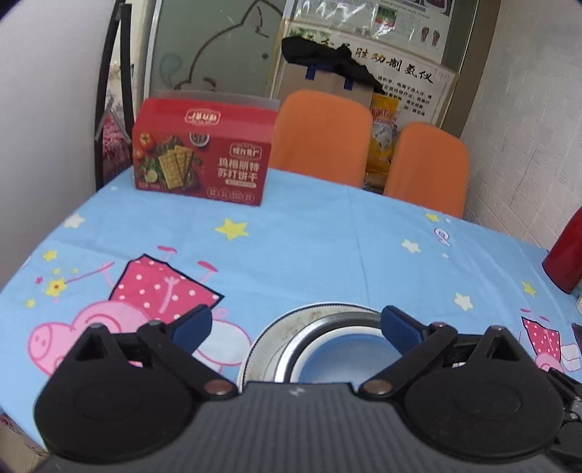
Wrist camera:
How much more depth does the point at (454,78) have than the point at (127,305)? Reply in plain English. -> The camera's distance to the point at (454,78) is greater than its distance to the point at (127,305) by 82.5 cm.
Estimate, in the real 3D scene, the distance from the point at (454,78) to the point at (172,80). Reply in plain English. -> Going straight from the point at (454,78) to the point at (172,80) covers 155.3 cm.
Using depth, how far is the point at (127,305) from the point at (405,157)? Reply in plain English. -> From the point at (127,305) to the point at (405,157) it is 97.2 cm.
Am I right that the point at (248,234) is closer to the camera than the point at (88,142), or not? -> Yes
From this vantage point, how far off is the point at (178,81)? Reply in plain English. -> The distance between the lens and the point at (178,81) is 123.3 cm.
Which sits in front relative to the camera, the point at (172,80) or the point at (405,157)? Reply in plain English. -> Comparing the point at (172,80) and the point at (405,157), the smaller distance from the camera belongs to the point at (405,157).
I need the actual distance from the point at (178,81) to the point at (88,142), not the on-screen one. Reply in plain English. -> Between the point at (178,81) and the point at (88,142), the distance is 103.3 cm.
